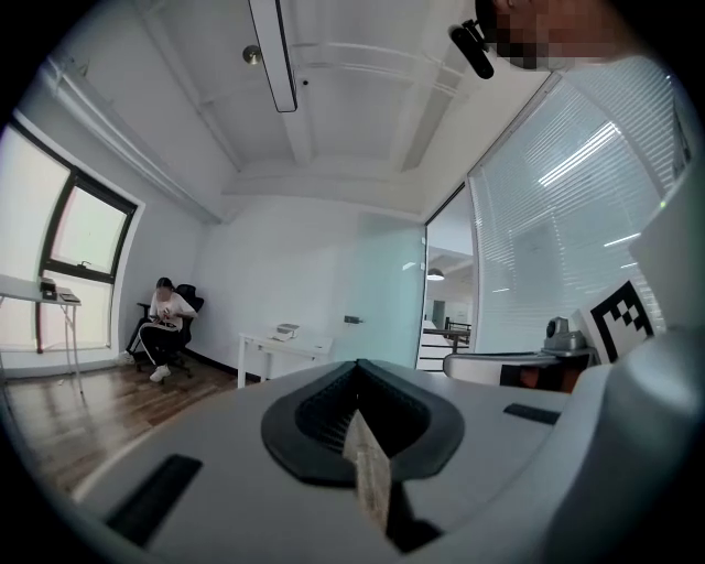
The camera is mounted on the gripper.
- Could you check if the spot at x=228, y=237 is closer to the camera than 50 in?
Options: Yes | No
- No
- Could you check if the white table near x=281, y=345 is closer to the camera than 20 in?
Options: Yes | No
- No
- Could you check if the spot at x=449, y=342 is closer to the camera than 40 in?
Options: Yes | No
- No
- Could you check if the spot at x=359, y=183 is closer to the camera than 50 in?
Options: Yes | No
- No
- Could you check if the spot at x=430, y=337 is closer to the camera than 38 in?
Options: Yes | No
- No
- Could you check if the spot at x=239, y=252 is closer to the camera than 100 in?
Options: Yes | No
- Yes
